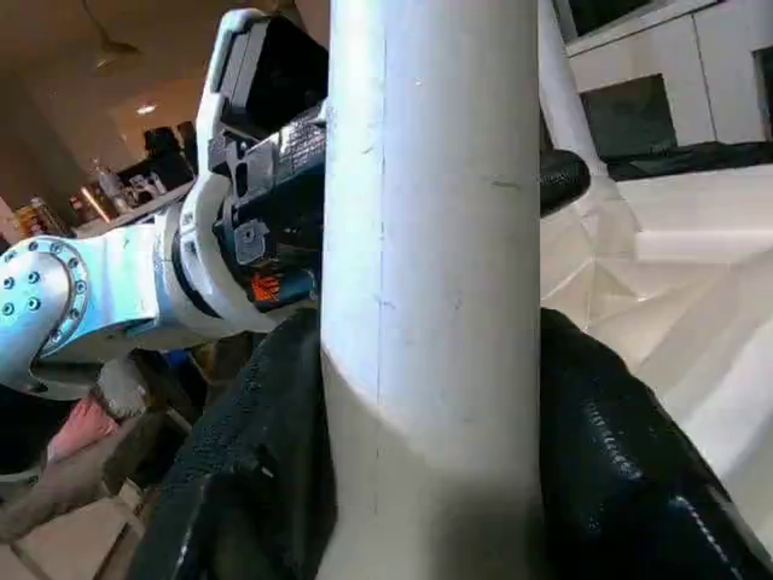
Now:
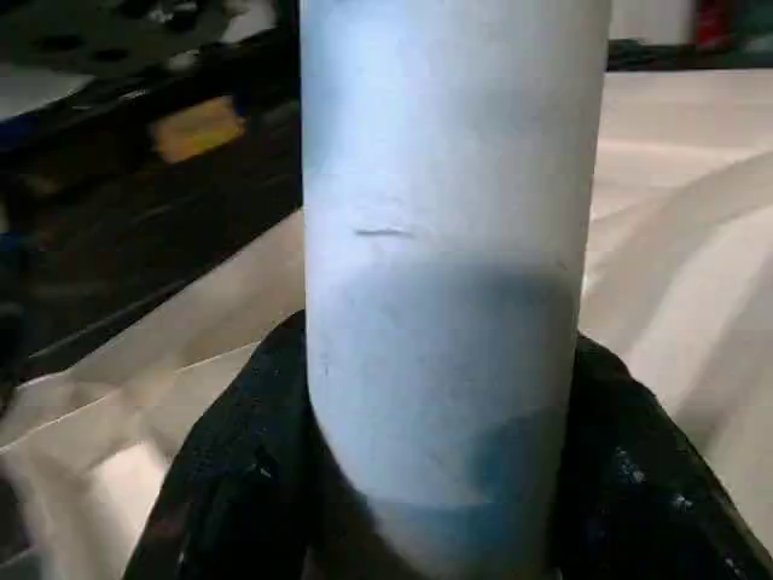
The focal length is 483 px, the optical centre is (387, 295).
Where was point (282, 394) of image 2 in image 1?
on the gripper
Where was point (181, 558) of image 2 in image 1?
on the gripper
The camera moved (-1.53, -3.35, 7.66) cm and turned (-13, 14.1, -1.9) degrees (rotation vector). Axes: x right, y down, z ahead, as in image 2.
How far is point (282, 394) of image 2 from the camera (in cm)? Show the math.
In image 1: it moves with the camera, so can't triangulate
Depth by eye ≈ 7.2 cm
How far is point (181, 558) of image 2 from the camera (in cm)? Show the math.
In image 1: it moves with the camera, so can't triangulate
Depth by eye ≈ 5.4 cm
